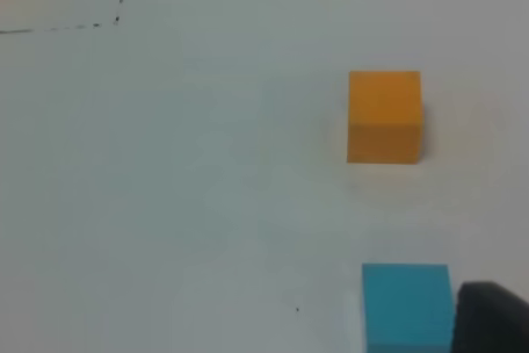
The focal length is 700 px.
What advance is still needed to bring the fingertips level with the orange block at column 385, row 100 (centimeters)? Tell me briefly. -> 26.0 cm from the fingertips.
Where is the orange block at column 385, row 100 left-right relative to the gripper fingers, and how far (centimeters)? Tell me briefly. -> Approximately 11.3 cm to the right.
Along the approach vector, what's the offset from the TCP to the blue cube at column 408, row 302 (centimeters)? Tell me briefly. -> About 16.5 cm, forward only.
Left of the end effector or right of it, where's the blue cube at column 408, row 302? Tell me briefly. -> Should be right.
